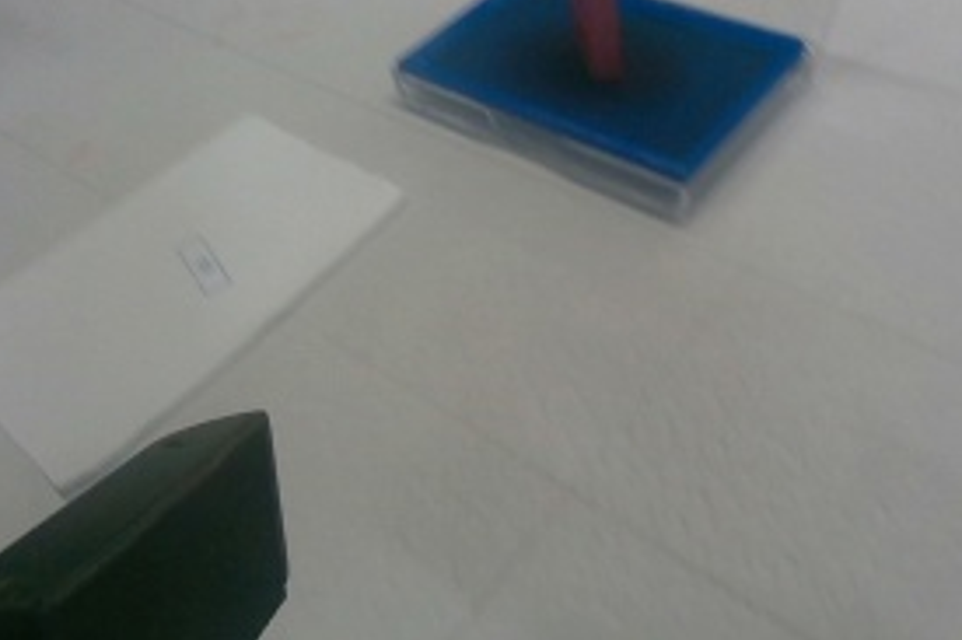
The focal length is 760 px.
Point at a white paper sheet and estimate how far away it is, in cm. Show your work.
Location: (117, 323)
Edge pixels: (2, 421), (305, 146)
Size in the image = √((305 − 2)² + (421 − 146)²) = 409 px
Actual size ≈ 14.1 cm
Depth = focal length × actual size ÷ size in the image = 760 × 14.1 ÷ 409 = 26.2 cm
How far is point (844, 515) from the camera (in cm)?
19.2
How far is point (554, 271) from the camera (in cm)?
24.7
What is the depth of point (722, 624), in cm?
18.0
